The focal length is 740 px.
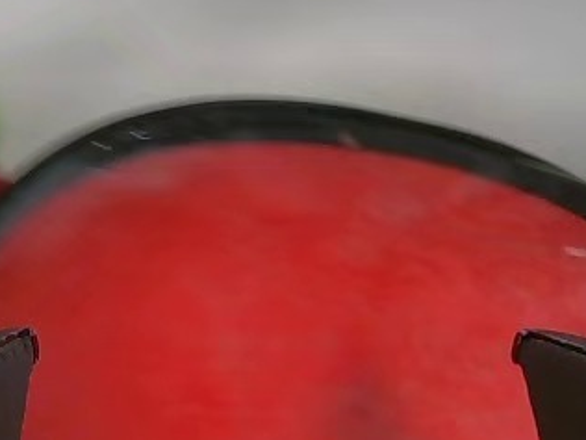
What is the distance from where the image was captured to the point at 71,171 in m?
0.20

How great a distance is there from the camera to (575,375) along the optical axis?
0.09 m

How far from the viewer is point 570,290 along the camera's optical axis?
0.604 feet

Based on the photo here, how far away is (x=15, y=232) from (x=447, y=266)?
0.11 m

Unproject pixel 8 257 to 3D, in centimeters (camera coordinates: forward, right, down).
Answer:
(17.4, -7.0, 0.9)

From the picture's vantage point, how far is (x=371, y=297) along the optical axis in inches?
6.86

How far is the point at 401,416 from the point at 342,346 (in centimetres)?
2.1

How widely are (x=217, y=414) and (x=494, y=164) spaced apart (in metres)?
0.11

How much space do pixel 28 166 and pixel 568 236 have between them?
15.1cm

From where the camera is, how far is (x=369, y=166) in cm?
20.4

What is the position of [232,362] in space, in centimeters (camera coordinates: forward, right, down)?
(15.7, -1.3, 3.1)

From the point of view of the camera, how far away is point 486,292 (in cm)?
18.0

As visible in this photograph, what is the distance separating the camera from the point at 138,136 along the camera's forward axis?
0.20 meters

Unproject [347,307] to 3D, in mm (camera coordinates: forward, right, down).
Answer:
(171, 12, 21)

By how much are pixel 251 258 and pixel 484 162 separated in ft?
0.23

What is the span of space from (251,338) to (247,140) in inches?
2.61

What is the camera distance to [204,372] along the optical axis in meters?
0.15

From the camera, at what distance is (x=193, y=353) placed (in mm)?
158
